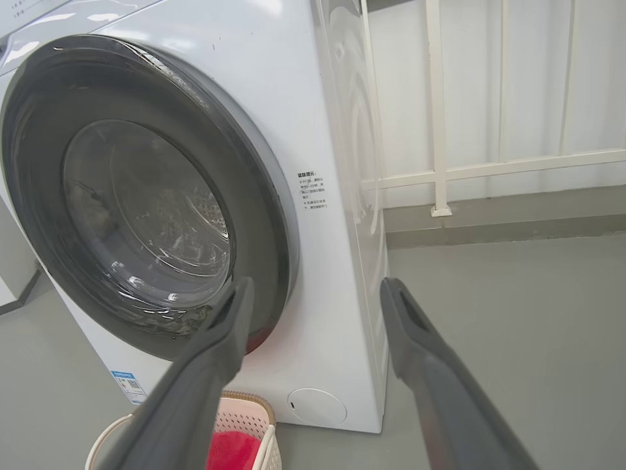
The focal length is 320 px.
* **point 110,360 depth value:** 0.621 m
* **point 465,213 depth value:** 1.073 m
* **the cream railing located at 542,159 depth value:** 0.959 m
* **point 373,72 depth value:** 0.938 m
